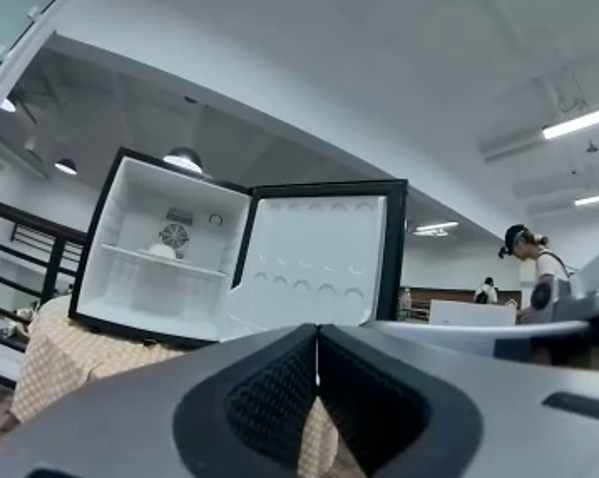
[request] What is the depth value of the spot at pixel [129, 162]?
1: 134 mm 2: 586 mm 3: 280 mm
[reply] 2
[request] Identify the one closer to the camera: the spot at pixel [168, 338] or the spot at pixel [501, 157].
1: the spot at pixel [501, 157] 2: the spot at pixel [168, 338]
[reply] 2
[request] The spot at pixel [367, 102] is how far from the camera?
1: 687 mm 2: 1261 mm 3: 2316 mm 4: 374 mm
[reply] 3
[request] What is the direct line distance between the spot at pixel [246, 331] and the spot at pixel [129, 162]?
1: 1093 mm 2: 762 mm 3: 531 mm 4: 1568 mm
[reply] 3
